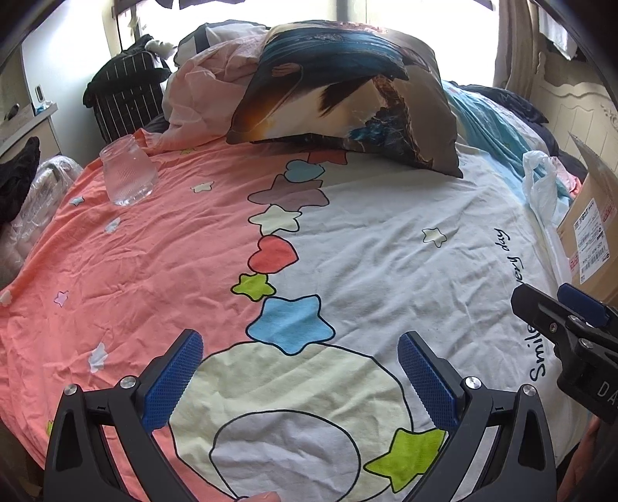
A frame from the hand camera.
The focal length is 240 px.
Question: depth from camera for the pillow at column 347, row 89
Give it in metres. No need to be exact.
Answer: 0.26m

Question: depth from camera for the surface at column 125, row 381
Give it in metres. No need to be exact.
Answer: 0.06m

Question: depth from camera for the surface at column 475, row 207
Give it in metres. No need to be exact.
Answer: 0.27m

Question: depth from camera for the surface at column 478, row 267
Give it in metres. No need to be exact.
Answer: 0.21m

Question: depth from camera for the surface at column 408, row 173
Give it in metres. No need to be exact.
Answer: 0.32m

